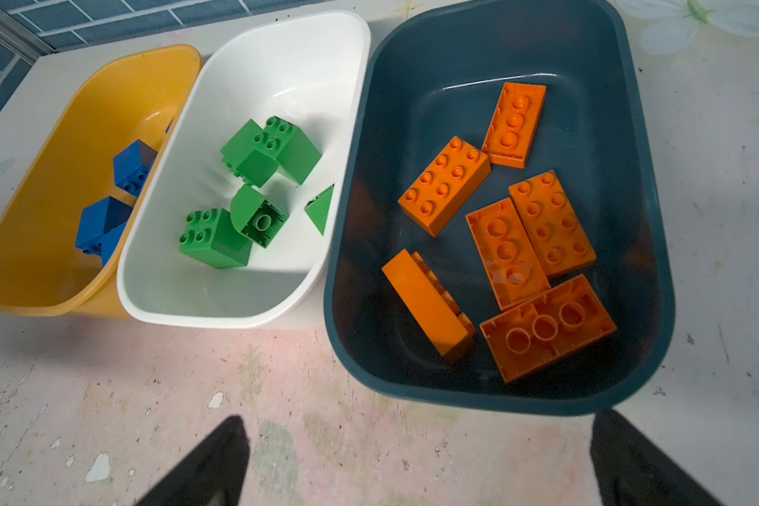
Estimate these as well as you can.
Operator: Keeping the camera still, which direction would the green brick near (209, 240) have to move to be centred left-to-right in the image? Answer left or right.
Robot: right
Operator: On screen, must the green brick near (209, 240) move down or up to reach the orange brick near (533, 335)?
Robot: down
Operator: is the orange brick near (533, 335) right of my fingertips? Return a boolean.
Robot: true
Operator: would the gripper's fingertips end up beyond the green brick near (209, 240) after going 10 inches forward? Return a boolean.
Robot: true
Operator: Suppose the gripper extends 6 inches forward. Do the fingertips end up beyond the point level with the orange brick near (533, 335)? Return a boolean.
Robot: true
